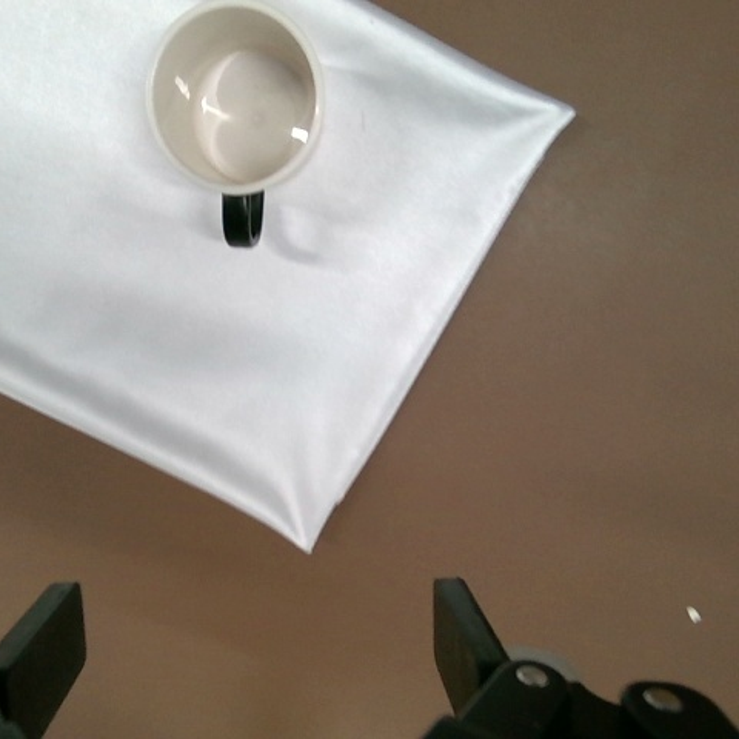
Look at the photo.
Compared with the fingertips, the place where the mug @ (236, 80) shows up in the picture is higher.
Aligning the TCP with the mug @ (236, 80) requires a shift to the left.
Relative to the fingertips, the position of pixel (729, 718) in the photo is lower.
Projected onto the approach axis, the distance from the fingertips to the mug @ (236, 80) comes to 9.8 inches.
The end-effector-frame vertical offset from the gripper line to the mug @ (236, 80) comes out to 8.7 inches up.
